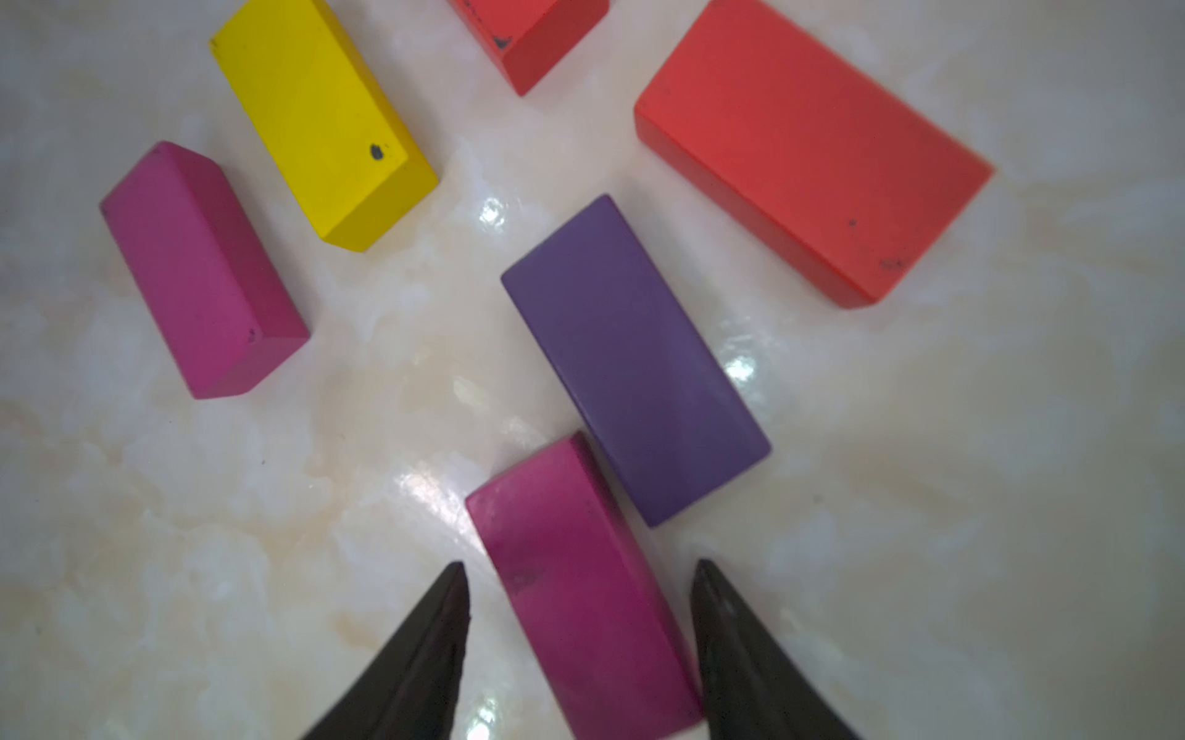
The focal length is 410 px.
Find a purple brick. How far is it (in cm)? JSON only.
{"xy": [668, 420], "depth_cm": 8.5}
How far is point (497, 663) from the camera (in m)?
0.107
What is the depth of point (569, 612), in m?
0.082
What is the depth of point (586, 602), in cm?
8.2
